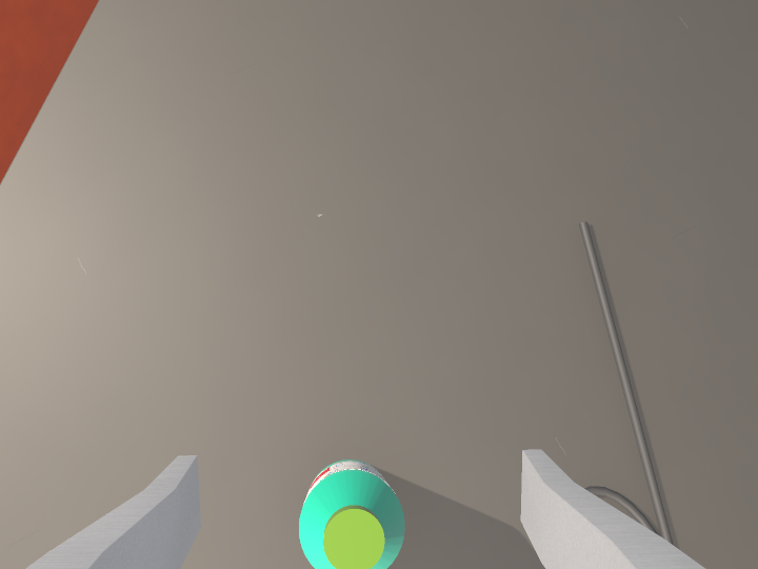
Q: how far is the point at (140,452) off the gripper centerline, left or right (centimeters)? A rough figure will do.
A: 15 cm left.
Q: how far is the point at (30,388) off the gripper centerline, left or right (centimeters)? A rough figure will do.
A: 23 cm left.
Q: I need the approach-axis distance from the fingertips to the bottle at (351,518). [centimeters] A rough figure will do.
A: 14 cm.
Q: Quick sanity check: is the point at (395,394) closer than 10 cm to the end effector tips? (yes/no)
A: No.
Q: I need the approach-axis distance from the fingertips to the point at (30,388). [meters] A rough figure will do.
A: 0.28 m.
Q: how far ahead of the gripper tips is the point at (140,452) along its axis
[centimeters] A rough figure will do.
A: 27 cm.
